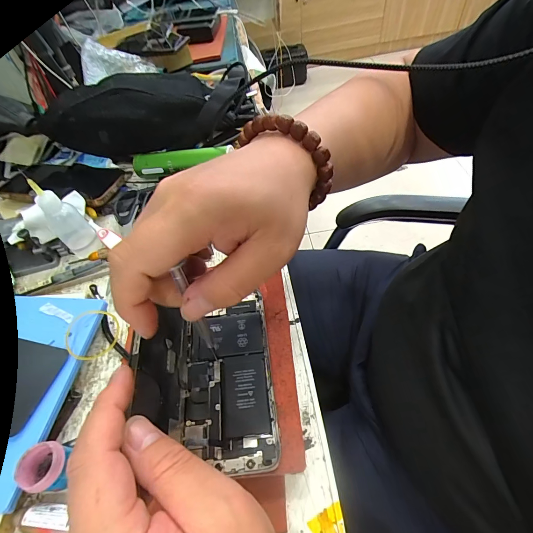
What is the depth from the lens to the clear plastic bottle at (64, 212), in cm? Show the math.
Edges: (25, 175), (97, 250)
Physical size across the view ≈ 11.5 cm
Apparent size = √((97 - 25)² + (250 - 175)²) = 104 px
Focal length ≈ 310 px
Depth = focal length · physical size / apparent size = 310 · 11.5 / 104 = 34.3 cm
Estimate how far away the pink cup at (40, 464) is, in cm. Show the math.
Edges: (16, 467), (66, 467)
Physical size across the view ≈ 3.8 cm
Apparent size = 66 - 16 = 50 px
Depth = focal length · physical size / apparent size = 310 · 3.8 / 50 = 23.6 cm
